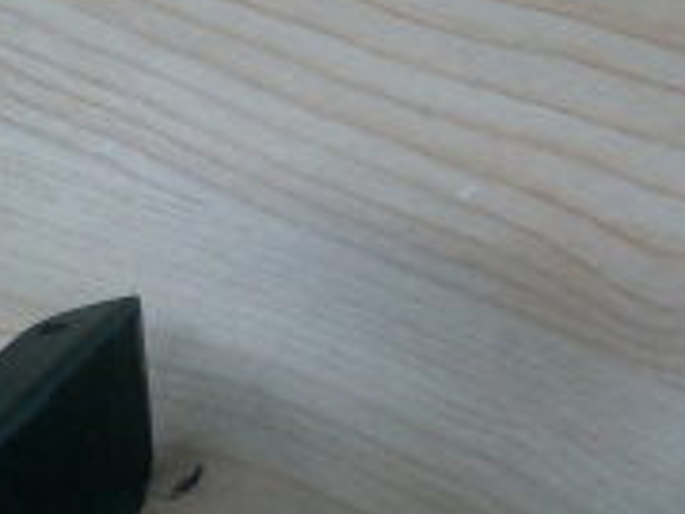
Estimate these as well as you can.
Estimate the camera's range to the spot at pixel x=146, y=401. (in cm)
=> 10.4 centimeters
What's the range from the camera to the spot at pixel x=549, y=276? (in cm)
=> 11.3 centimeters
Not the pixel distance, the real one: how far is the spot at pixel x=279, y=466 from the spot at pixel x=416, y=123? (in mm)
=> 56 millimeters
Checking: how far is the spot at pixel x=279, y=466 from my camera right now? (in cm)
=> 10.3 centimeters
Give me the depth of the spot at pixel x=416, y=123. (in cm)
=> 12.8 centimeters
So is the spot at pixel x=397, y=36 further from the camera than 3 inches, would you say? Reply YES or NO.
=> YES
